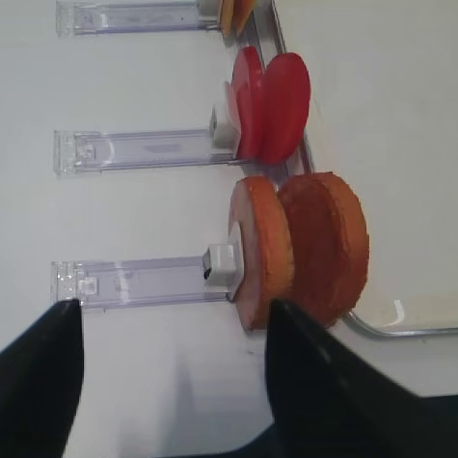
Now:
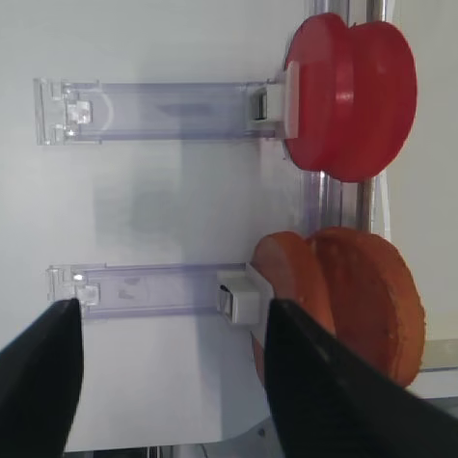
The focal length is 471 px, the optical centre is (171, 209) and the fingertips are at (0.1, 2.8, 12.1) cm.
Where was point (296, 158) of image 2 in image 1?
[241, 151]
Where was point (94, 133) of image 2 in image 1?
[97, 164]
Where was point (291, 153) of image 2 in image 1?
[239, 151]
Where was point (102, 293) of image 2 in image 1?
[100, 286]
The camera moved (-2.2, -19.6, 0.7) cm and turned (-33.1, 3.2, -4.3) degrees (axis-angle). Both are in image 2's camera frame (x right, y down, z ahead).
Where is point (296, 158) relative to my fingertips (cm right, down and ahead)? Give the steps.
In image 1: (241, 151)
Lens distortion: small
With the camera's turn undone = (241, 151) rotated by (33.1, -3.2, 4.3) degrees = (248, -178)
Disparity in y = -178 - 158 = -336 px
Pixels from centre = -178 - 209 = -387 px
Depth = (focal length * move down - pixels from centre * move ahead) / disparity = (471 * (-19.6) - (-387) * 0.7) / (-336) = (-9231.6 - (-270.9)) / (-336) = -8960.7 / (-336) = 26.7 cm
Right of the camera = (x - centre x) * depth / focal length = (296 - 171) * 26.7 / 471 = 7.1 cm
Down from the camera = (y - centre y) * depth / focal length = (158 - 209) * 26.7 / 471 = -2.9 cm
Offset = (right, down, depth) - fingertips = (7.1, -2.9, 26.7) - (0.1, 2.8, 12.1) = (7.0, -5.7, 14.6) cm
Between the fingers? no
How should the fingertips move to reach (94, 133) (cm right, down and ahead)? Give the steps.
In image 1: (97, 164)
Lens distortion: small
With the camera's turn undone = (97, 164) rotated by (33.1, -3.2, 4.3) degrees = (61, -178)
Disparity in y = -178 - 133 = -311 px
Pixels from centre = -178 - 209 = -387 px
Depth = (focal length * move down - pixels from centre * move ahead) / disparity = (471 * (-19.6) - (-387) * 0.7) / (-311) = (-9231.6 - (-270.9)) / (-311) = -8960.7 / (-311) = 28.8 cm
Right of the camera = (x - centre x) * depth / focal length = (94 - 171) * 28.8 / 471 = -4.7 cm
Down from the camera = (y - centre y) * depth / focal length = (133 - 209) * 28.8 / 471 = -4.6 cm
Offset = (right, down, depth) - fingertips = (-4.7, -4.6, 28.8) - (0.1, 2.8, 12.1) = (-4.8, -7.4, 16.7) cm
Between the fingers? no
